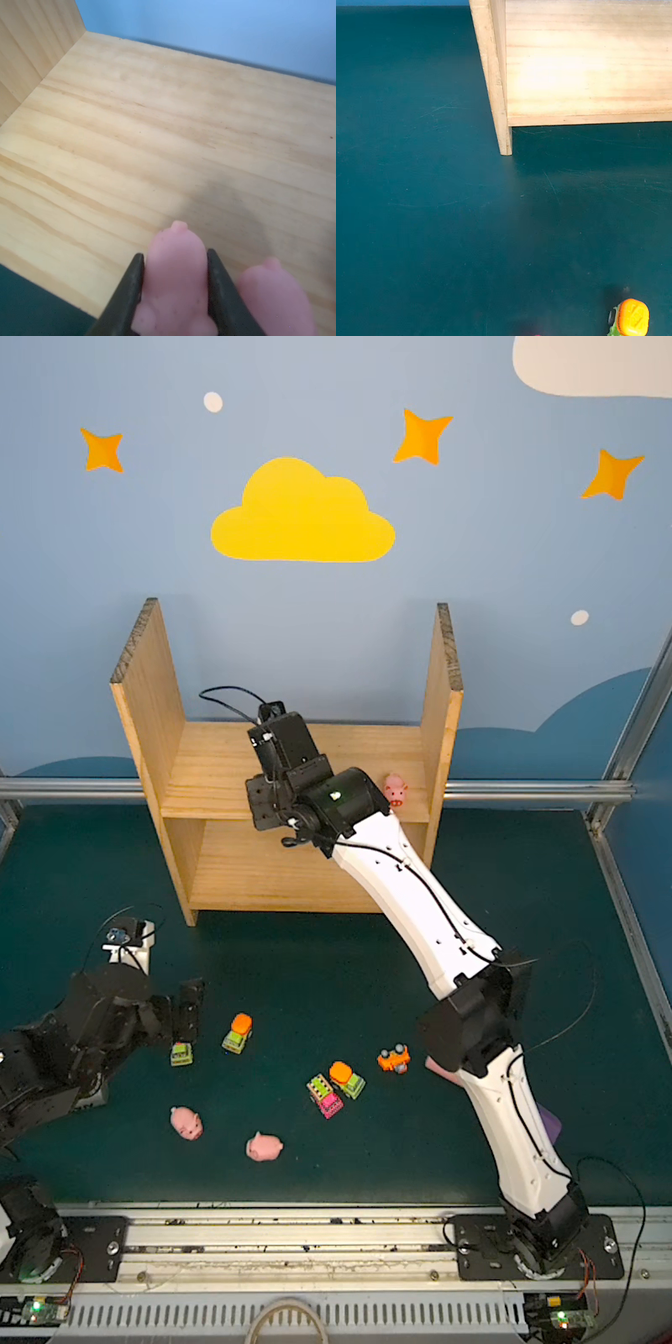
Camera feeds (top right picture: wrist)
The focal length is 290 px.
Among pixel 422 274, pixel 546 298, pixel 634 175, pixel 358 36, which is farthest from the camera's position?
pixel 358 36

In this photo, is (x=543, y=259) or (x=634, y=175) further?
(x=634, y=175)

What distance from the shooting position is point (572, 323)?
0.26m

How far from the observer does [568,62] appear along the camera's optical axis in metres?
0.35

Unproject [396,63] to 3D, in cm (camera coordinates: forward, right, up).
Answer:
(46.4, -14.3, 13.4)

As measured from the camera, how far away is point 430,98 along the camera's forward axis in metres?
0.42

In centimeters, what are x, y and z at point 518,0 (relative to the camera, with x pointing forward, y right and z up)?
(41.2, 2.5, 21.1)

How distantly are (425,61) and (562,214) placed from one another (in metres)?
0.29

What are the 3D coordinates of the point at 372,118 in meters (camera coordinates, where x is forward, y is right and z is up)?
(0.414, -0.156, 0.054)

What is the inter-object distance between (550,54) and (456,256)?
243mm

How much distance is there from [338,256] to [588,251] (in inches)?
9.87

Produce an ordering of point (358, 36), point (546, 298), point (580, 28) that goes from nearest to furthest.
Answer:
1. point (546, 298)
2. point (580, 28)
3. point (358, 36)

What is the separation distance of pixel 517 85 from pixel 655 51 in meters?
0.19

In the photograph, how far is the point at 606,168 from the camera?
34.1 cm

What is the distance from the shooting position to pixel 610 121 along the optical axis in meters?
0.31

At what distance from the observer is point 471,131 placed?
39.0cm

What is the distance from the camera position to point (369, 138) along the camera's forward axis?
0.40 m

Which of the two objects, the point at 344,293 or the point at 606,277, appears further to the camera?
the point at 344,293

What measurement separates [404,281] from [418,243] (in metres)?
0.04

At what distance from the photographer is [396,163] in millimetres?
376

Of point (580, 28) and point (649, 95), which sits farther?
point (580, 28)

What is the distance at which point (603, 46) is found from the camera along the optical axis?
356mm

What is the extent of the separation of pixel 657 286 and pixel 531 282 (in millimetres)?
131
